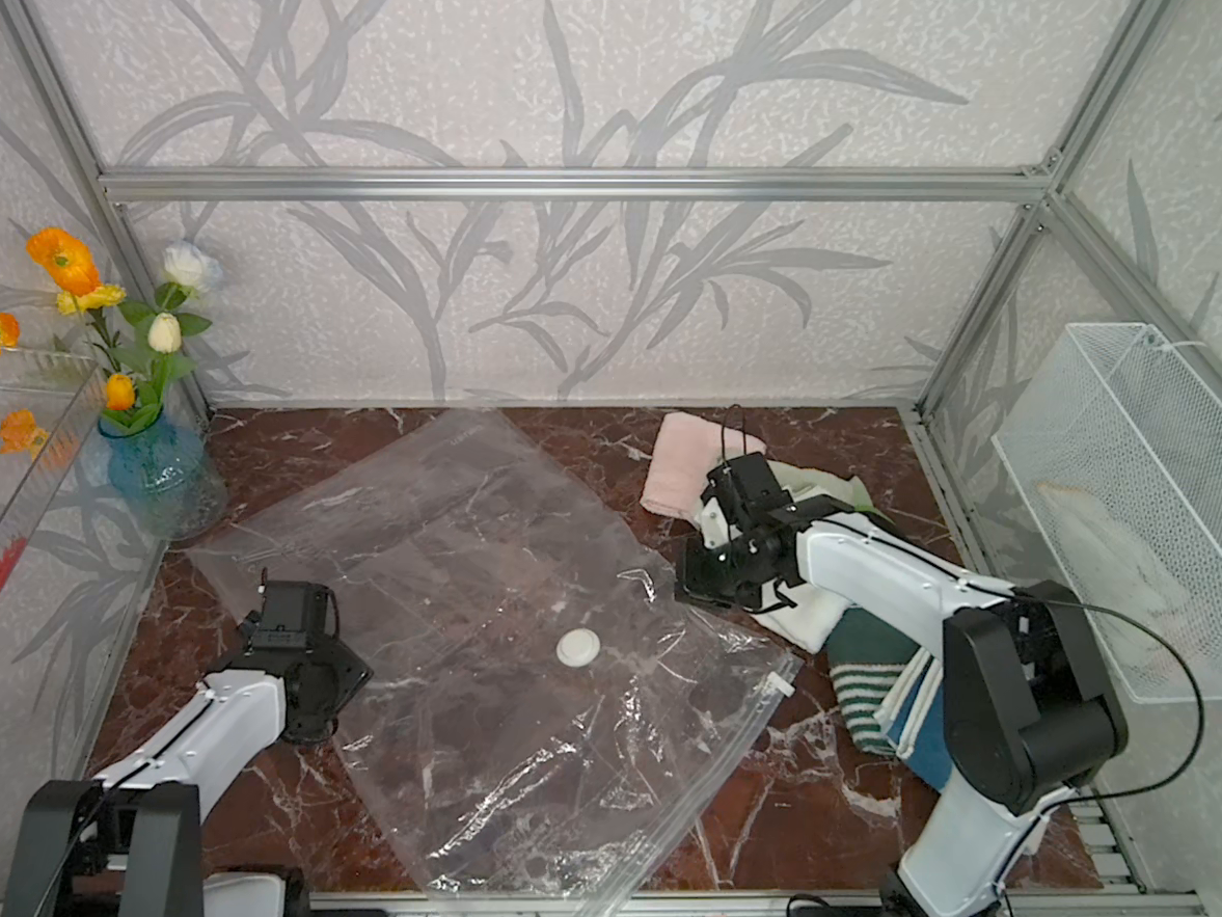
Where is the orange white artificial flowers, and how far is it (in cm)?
(143, 338), 91.1 cm
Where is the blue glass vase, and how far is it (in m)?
(160, 473), 0.986 m
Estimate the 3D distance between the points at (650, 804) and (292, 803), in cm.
39.5
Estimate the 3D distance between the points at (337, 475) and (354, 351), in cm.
19.8
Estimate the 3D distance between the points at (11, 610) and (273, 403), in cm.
51.7
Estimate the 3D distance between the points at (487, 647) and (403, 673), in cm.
10.8
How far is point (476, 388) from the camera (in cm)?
125.3
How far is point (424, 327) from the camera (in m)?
1.162
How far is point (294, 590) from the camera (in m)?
0.731
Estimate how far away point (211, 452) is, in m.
1.178
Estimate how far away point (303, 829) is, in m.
0.832
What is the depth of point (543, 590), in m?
1.015
